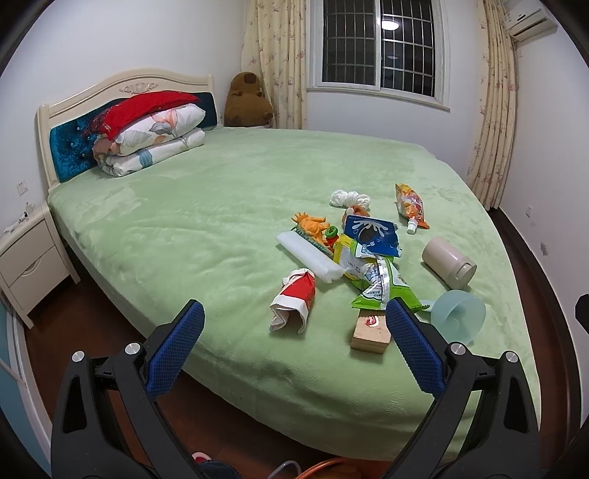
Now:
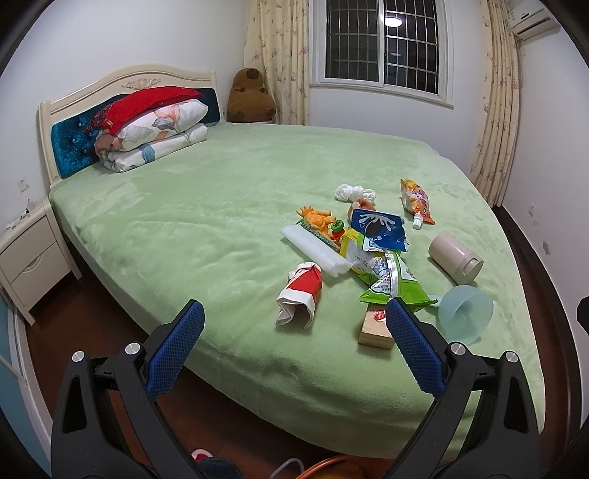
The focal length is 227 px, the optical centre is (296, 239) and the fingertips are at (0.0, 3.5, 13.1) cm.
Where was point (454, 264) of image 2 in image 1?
[447, 268]
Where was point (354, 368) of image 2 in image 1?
[347, 372]
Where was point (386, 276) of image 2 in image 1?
[378, 282]
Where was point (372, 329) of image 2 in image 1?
[363, 334]
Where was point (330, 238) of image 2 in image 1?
[324, 244]
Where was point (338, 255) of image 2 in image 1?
[331, 262]
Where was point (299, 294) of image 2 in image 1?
[292, 300]
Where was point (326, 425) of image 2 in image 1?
[322, 427]
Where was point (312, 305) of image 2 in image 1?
[305, 311]
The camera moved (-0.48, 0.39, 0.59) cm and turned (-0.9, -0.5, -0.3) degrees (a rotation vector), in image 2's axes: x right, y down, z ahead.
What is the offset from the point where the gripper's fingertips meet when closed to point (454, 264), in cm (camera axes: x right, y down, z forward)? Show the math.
Match in image 1: (447, 268)
Lens distortion: too large to triangulate
Estimated depth: about 24.3 cm
Right of the camera: about 20.8 cm
Down from the camera: about 3.2 cm
Offset = (right, down, depth) - fingertips = (20.8, 3.2, 24.3) - (0.0, 3.5, 13.1) = (20.8, -0.3, 11.2) cm
Would the fingertips close on that exact spot? no
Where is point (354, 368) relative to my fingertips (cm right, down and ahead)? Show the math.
Match in image 1: (347, 372)
Lens distortion: too large to triangulate
Estimated depth: about 17.7 cm
Right of the camera: about 5.3 cm
Down from the camera: about 11.7 cm
Offset = (right, down, depth) - fingertips = (5.3, 11.7, 17.7) - (0.0, 3.5, 13.1) = (5.3, 8.2, 4.6) cm
Would the fingertips close on that exact spot? no
